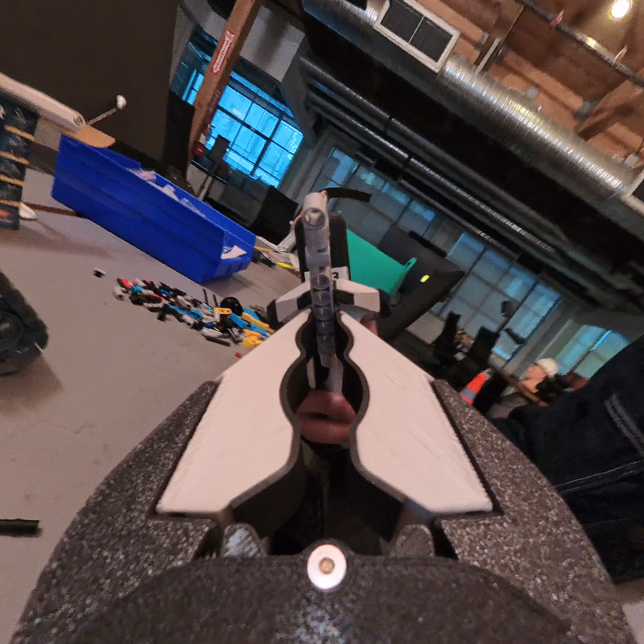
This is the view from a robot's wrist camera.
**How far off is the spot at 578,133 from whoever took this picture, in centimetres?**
It's about 355.5 cm away.

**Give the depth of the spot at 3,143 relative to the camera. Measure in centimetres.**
36.8 cm, roughly.

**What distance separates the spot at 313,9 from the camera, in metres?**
Depth: 3.442 m.

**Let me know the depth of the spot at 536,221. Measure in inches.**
That's 188.3 in.

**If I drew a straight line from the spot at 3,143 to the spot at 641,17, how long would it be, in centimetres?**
My estimate is 409.2 cm.

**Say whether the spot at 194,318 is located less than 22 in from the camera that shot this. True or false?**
true

